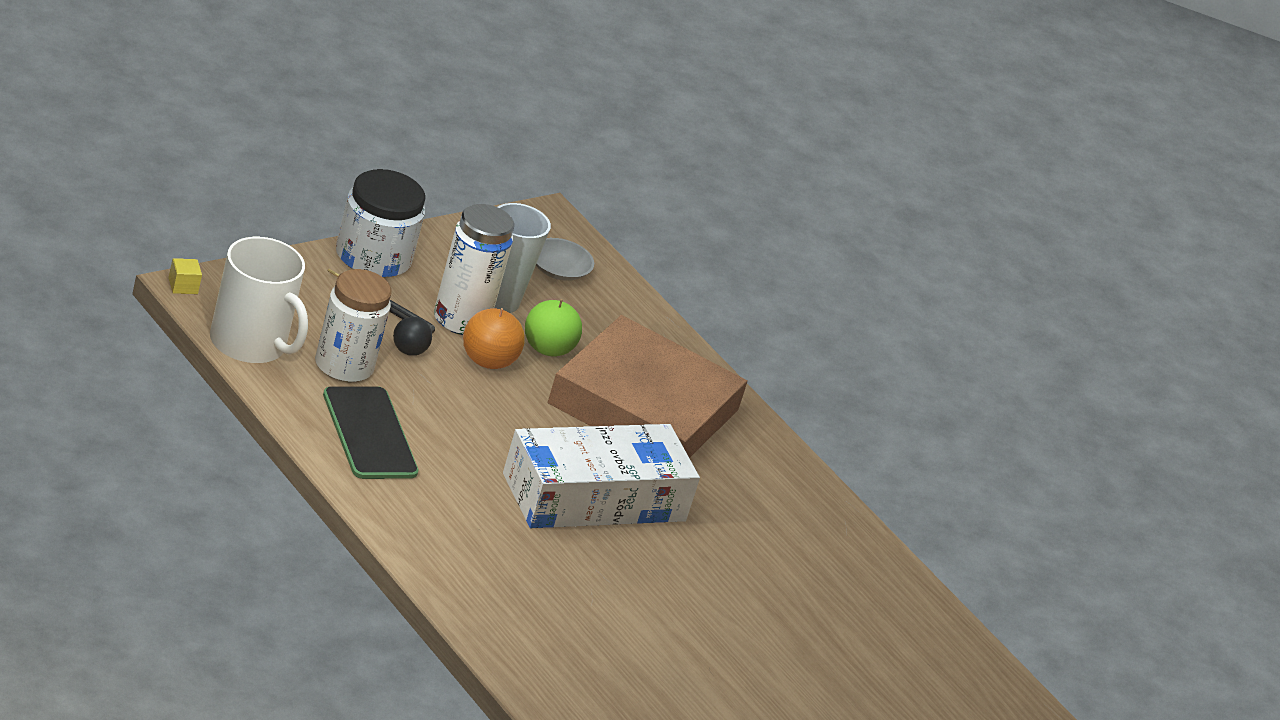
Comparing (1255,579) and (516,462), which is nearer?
(516,462)

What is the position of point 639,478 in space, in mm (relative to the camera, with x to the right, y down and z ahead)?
(-1, 124, 3933)

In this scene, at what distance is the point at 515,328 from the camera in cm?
410.4

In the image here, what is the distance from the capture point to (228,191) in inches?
217.30

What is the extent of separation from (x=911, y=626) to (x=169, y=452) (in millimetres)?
1400

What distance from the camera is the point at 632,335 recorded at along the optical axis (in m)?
4.173

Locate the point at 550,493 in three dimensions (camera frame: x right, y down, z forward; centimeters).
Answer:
(-9.3, 13.9, 389.9)

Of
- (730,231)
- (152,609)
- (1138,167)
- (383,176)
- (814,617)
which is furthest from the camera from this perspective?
(1138,167)

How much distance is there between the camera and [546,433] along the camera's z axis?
3.956m

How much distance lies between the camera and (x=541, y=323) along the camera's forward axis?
4141 mm

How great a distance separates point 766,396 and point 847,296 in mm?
330

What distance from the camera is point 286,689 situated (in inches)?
184.16

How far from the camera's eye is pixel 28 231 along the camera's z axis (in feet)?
17.445

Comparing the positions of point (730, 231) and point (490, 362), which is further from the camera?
point (730, 231)

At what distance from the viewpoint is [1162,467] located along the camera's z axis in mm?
5542

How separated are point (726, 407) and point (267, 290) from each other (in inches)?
20.81

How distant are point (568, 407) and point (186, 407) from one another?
1.126m
